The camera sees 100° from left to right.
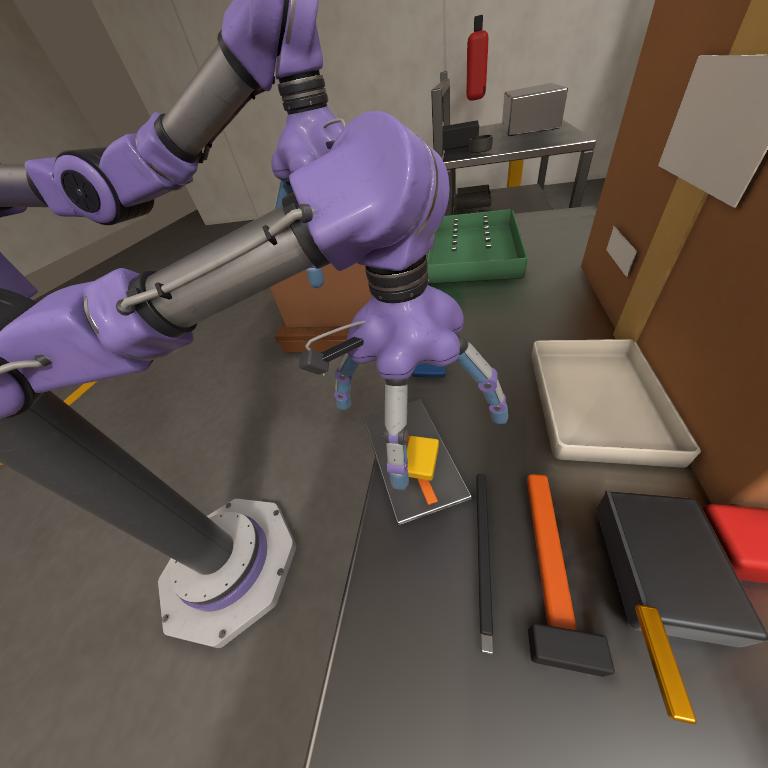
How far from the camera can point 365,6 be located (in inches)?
132.18

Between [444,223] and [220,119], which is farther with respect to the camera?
[444,223]

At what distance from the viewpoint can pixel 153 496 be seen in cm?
88.3

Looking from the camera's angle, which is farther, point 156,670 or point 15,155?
point 15,155

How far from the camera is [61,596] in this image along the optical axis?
4.312 feet

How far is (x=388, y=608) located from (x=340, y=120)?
22.91 inches

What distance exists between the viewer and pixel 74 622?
4.052 ft

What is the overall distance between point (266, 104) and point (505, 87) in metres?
2.930

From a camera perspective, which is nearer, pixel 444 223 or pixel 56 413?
pixel 56 413

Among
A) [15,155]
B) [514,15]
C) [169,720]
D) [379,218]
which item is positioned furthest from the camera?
[15,155]

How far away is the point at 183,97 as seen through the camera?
417 millimetres

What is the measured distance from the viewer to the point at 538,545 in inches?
16.03

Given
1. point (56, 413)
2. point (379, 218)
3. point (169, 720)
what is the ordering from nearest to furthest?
point (379, 218), point (56, 413), point (169, 720)

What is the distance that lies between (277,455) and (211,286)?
152.6cm

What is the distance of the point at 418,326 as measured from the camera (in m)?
0.302

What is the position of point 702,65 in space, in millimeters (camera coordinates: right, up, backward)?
(439, 439, -439)

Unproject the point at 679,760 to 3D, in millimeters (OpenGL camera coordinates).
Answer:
(262, -333, -282)

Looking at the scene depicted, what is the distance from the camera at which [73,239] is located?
546.6 cm

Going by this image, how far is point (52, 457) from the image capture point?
0.672 meters

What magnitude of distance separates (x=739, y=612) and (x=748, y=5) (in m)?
0.678

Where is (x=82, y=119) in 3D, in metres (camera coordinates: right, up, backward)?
(-5.261, 4.615, -5.564)

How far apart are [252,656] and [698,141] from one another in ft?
5.437

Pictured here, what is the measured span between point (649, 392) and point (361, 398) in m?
1.446
